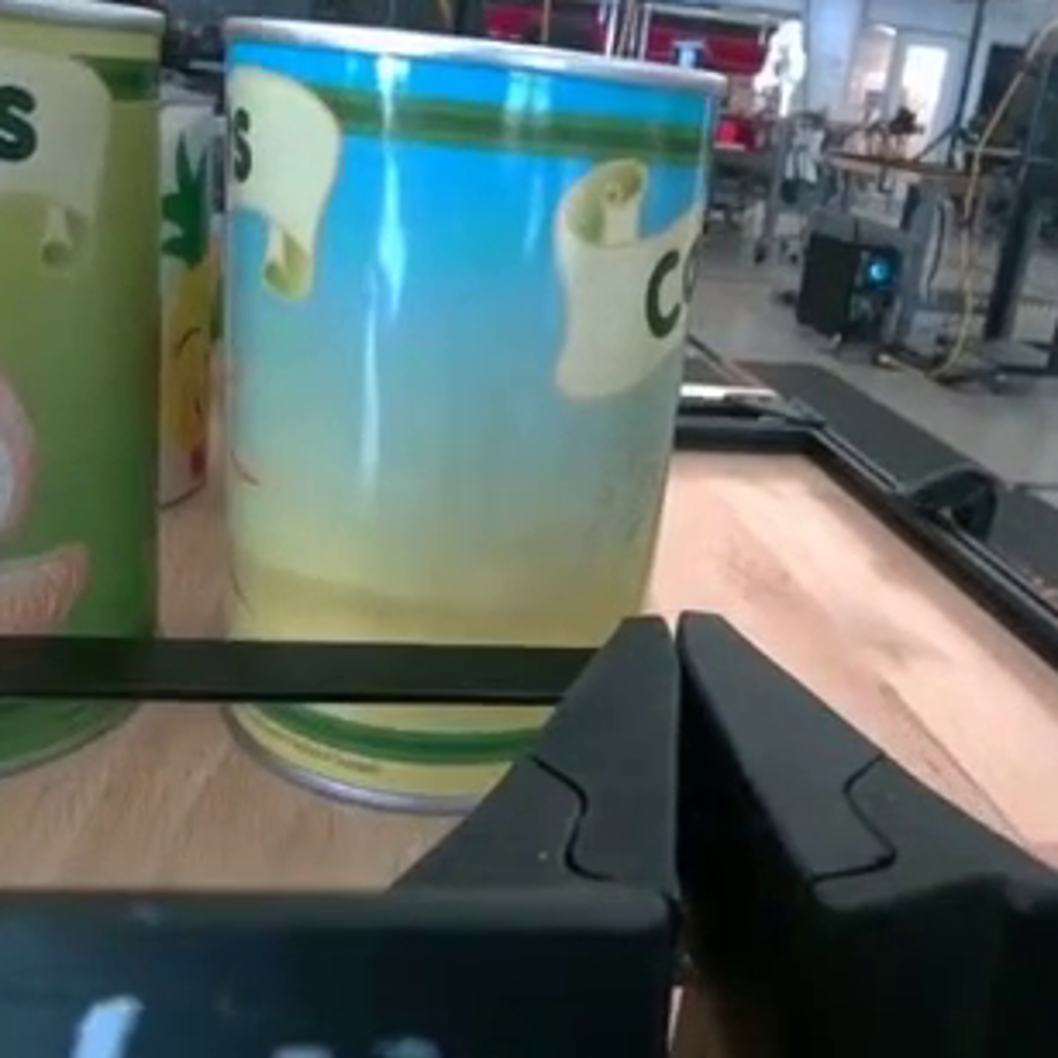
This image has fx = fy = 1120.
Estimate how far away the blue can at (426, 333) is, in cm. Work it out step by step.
Real size ≈ 7.1 cm
Endpoints: (225, 329), (684, 339)
Size in the image = √((684 - 225)² + (339 - 329)²) = 459 px
Depth = focal length × real size / size in the image = 1120 × 7.1 / 459 = 17.3 cm
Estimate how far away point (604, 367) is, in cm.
16.6
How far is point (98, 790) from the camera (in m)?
0.18
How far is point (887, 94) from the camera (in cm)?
540.5
